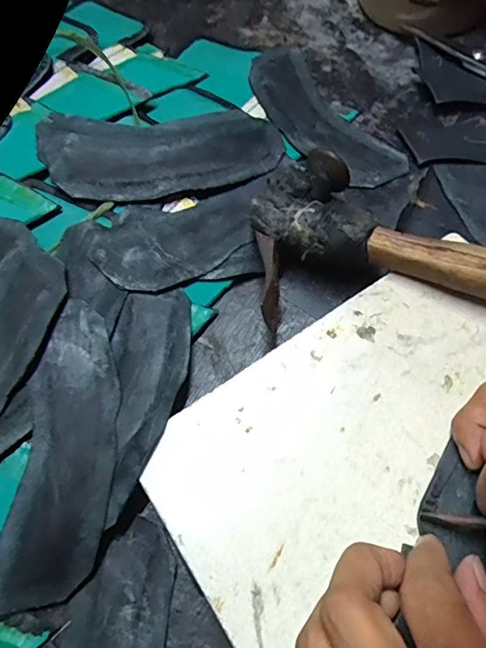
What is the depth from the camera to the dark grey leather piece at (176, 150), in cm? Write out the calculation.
Edges: (36, 154), (285, 149)
True span across the line of sight ≈ 16.5 cm
Span in pixels = sqrt((285 - 36)^2 + (154 - 149)^2) = 249 px
Focal length ≈ 470 px
Depth = focal length * true span / span in pixels = 470 * 16.5 / 249 = 31.1 cm
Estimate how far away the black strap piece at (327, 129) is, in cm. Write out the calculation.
Edges: (255, 57), (384, 183)
True span across the line of sight ≈ 13.2 cm
Span in pixels = sqrt((384 - 255)^2 + (183 - 57)^2) = 180 px
Depth = focal length * true span / span in pixels = 470 * 13.2 / 180 = 34.5 cm
